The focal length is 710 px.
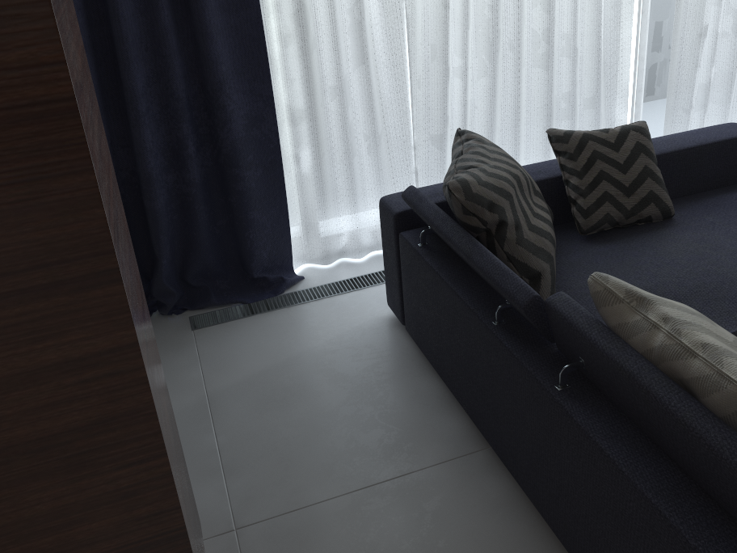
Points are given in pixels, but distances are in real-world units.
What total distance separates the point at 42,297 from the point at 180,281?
6.24 ft

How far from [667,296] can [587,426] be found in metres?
0.80

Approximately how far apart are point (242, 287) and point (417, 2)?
139 cm

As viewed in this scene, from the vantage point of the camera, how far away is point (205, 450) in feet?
7.38

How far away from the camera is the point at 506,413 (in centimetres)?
194

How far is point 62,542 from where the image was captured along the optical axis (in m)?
1.33

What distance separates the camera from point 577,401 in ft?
5.35

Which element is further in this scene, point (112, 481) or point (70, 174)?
point (112, 481)

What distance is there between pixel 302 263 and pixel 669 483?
2.07m

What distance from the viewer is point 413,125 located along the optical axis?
10.0 feet

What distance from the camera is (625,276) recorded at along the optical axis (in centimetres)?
228

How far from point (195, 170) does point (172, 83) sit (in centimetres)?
35

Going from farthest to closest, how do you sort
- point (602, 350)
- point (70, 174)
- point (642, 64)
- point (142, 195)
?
point (642, 64) > point (142, 195) > point (602, 350) > point (70, 174)

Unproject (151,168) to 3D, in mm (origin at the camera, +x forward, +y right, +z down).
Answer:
(2655, -815, -405)

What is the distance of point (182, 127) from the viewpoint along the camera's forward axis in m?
2.66

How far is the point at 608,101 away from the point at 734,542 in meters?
2.49

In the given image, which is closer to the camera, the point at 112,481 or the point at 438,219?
the point at 112,481

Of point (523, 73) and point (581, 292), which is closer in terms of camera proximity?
point (581, 292)

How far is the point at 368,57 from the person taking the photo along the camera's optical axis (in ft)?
9.25

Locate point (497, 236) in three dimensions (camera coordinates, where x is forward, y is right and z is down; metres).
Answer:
(2.09, 0.38, -0.12)

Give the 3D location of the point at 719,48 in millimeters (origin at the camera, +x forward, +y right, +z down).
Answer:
(3383, 1706, -1107)

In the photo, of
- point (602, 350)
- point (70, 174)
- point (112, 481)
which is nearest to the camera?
point (70, 174)

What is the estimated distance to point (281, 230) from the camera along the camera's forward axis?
3035 mm
